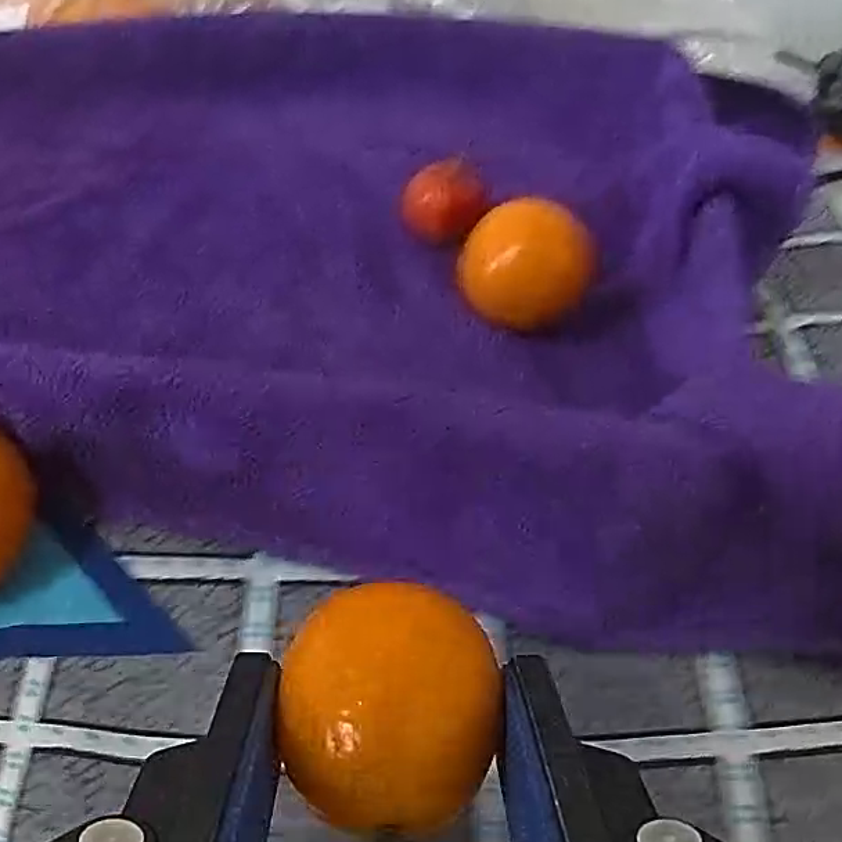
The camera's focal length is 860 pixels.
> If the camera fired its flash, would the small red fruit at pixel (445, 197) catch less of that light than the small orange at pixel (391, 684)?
Yes.
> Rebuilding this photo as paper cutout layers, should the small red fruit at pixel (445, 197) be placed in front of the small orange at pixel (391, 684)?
No.
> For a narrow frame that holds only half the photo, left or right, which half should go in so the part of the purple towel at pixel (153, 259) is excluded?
Right.
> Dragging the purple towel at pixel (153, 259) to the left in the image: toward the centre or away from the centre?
Away from the centre.
